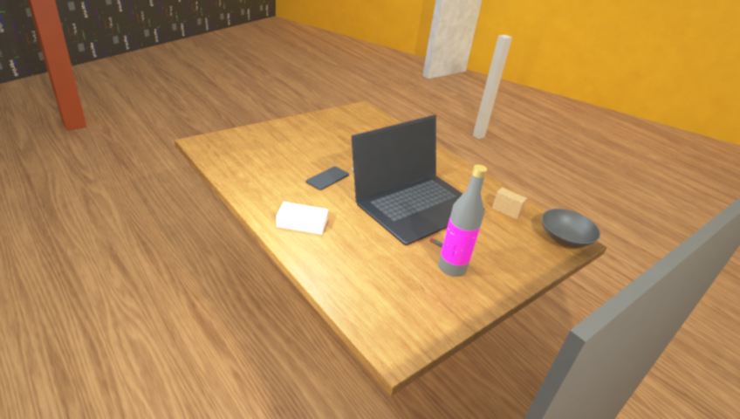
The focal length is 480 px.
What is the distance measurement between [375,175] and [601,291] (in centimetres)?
136.4

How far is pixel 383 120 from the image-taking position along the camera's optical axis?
1950 millimetres

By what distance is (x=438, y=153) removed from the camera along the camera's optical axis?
5.814ft

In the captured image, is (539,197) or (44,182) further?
(539,197)

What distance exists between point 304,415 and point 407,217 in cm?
72.7

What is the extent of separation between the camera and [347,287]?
1.151 meters

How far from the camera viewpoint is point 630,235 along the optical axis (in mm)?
2588

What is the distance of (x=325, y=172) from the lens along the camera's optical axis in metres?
1.557

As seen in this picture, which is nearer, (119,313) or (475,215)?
(475,215)

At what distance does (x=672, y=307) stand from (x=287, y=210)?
920 mm

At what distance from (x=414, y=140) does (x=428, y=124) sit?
0.076 meters

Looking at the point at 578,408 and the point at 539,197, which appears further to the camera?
the point at 539,197

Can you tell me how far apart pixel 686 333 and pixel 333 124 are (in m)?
1.722

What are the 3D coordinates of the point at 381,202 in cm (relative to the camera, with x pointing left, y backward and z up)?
(-3.5, -144.0, 2.0)

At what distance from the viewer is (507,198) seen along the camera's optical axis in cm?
146.0

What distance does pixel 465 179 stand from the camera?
163.7 centimetres

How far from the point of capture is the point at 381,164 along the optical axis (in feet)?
4.743

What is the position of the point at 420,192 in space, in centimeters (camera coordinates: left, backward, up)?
(-15.9, -151.4, 5.4)

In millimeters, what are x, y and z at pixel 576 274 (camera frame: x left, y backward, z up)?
(-978, -2265, -308)

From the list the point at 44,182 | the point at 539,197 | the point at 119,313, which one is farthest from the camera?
the point at 539,197

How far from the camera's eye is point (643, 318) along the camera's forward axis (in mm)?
742

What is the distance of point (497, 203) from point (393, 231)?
377 millimetres

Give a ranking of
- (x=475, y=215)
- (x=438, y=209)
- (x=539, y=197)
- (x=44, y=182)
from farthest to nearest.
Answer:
(x=539, y=197) → (x=44, y=182) → (x=438, y=209) → (x=475, y=215)
